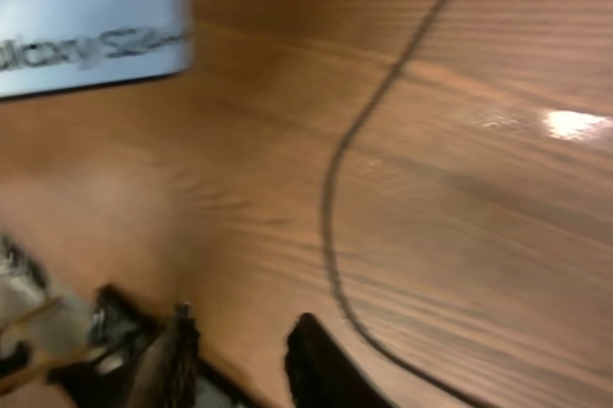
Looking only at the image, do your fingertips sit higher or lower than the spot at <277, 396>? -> Higher.
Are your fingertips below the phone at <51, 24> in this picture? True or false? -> True.
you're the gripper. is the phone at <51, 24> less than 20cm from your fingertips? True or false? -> True.
